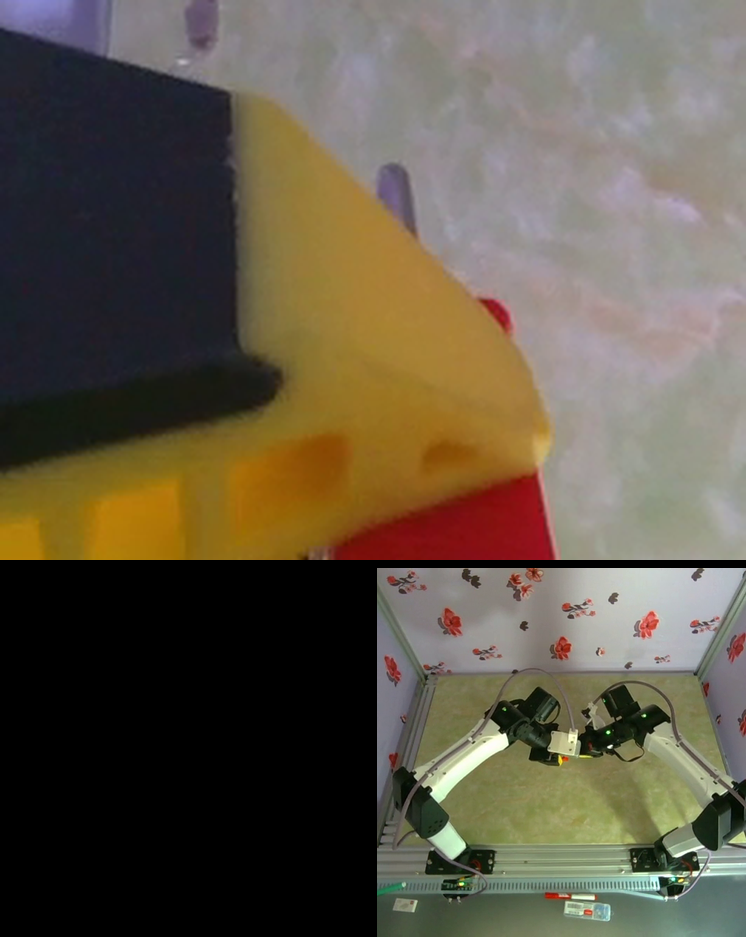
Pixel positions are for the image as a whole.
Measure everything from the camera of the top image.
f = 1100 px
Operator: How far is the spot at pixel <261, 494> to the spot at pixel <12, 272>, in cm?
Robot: About 2.5 cm
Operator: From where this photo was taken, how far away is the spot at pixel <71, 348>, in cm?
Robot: About 7.1 cm
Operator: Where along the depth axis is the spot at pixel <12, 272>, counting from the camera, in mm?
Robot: About 76 mm
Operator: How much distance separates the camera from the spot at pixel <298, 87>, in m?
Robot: About 0.497 m
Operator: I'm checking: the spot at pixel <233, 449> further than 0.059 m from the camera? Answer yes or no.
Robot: Yes
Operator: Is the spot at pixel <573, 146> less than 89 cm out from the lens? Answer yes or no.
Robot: Yes
